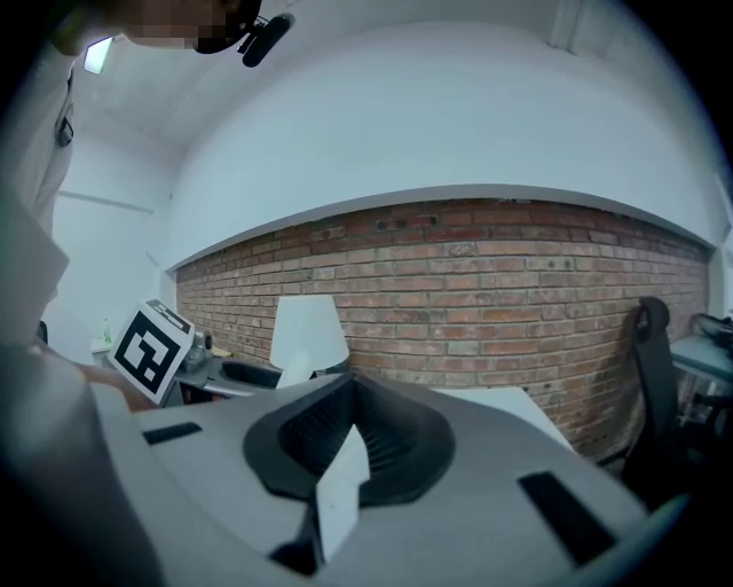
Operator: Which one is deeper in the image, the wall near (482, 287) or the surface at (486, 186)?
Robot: The wall near (482, 287) is further away.
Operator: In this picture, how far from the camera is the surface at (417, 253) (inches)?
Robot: Its depth is about 23.2 in.
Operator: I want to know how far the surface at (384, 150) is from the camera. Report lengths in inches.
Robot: Looks like 19.1 in.
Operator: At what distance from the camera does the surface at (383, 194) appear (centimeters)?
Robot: That's 49.3 cm.
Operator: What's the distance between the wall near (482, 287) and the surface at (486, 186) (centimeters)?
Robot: The distance is about 32.2 cm.
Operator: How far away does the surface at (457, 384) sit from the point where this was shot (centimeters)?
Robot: Close to 53.6 cm.
